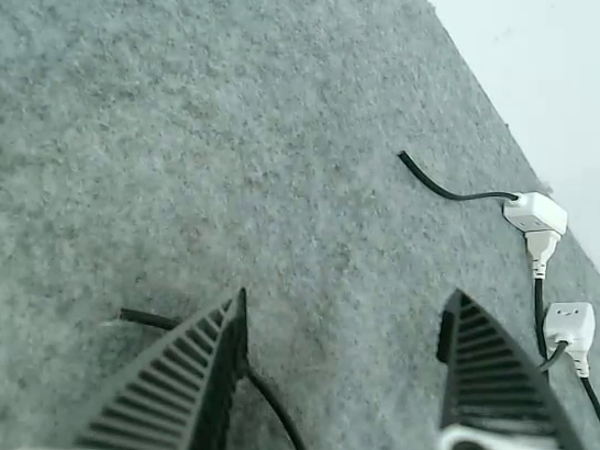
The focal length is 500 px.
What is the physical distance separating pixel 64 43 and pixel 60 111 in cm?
2.7

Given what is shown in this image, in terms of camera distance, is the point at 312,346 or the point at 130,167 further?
the point at 312,346

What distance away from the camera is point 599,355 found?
0.438 meters

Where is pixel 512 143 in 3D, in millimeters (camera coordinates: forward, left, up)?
(437, -187, 72)

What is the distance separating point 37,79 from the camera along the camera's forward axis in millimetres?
163

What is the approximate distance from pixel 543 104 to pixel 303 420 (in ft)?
1.136

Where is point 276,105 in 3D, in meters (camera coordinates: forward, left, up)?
(0.239, 0.011, 0.058)

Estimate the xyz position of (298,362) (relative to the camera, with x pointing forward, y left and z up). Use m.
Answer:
(0.206, 0.001, -0.057)

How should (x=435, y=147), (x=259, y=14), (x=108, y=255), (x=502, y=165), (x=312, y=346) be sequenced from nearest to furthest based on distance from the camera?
(x=108, y=255)
(x=312, y=346)
(x=259, y=14)
(x=435, y=147)
(x=502, y=165)

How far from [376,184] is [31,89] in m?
0.177

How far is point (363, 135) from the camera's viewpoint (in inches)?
11.12

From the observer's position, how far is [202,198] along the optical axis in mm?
195

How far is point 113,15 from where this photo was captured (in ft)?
0.622

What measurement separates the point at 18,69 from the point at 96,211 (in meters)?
0.052

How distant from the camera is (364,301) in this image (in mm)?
245

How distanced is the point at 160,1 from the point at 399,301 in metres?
0.183

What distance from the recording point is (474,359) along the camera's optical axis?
0.100 m

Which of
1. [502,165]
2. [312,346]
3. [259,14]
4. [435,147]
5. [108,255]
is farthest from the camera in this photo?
[502,165]

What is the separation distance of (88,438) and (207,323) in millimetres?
36

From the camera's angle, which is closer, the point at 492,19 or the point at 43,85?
the point at 43,85

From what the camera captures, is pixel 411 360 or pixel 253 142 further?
pixel 411 360

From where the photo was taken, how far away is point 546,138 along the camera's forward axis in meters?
0.434

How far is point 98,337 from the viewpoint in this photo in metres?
0.155
